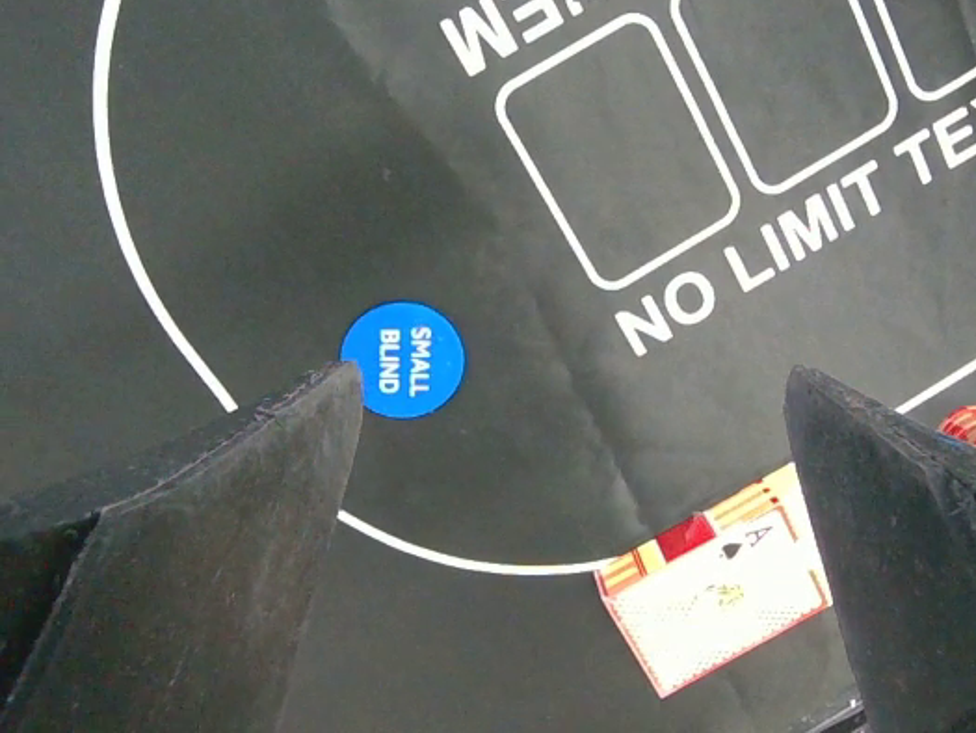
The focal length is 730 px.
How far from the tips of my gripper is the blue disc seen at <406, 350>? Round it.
16 centimetres

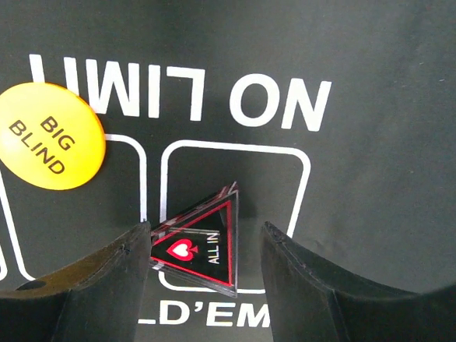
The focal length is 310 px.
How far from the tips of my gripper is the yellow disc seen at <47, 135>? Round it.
8 centimetres

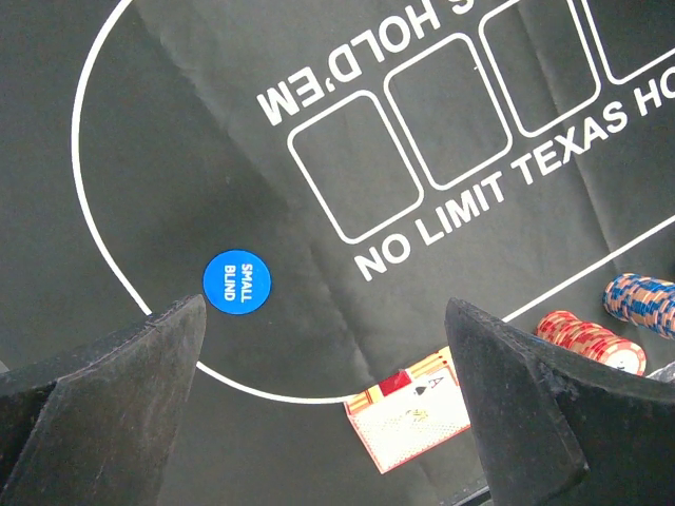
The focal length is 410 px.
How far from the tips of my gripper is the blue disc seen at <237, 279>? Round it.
17 centimetres

